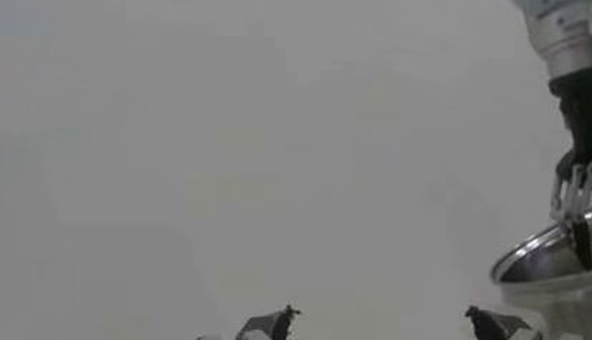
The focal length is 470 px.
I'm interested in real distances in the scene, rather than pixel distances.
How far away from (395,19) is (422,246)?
0.327 m

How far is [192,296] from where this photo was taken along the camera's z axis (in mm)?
656

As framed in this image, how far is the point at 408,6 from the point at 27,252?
24.50 inches

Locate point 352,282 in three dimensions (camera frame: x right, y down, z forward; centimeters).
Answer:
(8.0, 15.7, 64.5)

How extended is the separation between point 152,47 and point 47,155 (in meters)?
0.199

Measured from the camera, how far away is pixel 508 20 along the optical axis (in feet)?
2.208

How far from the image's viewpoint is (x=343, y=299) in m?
0.643

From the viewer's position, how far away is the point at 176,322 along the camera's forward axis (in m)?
0.654

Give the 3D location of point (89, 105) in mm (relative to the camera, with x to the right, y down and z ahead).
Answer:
(-273, -85, 678)

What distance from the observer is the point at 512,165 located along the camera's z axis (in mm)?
644

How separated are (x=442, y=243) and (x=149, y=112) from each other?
443 millimetres

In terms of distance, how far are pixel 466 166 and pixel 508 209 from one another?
3.39 inches

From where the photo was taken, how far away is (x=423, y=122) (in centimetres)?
65.9

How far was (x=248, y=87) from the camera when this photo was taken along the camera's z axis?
2.217ft

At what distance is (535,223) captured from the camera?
63.2 centimetres

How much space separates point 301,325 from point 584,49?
477 mm

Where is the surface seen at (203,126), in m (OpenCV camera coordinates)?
(-0.123, -0.058, 0.673)

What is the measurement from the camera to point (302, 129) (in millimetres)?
668
